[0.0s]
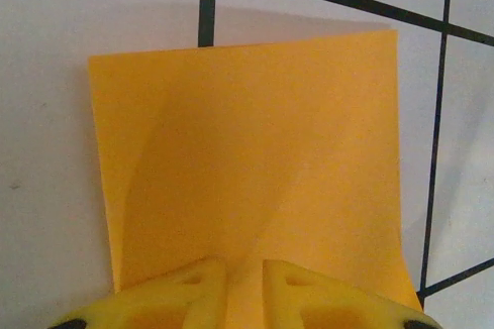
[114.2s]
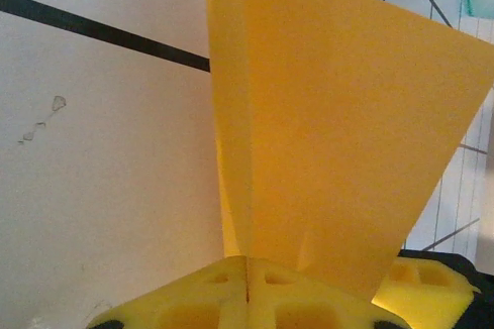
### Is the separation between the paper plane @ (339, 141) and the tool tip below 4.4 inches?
Yes

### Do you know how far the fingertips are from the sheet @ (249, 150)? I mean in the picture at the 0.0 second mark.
Roughly 1.2 inches

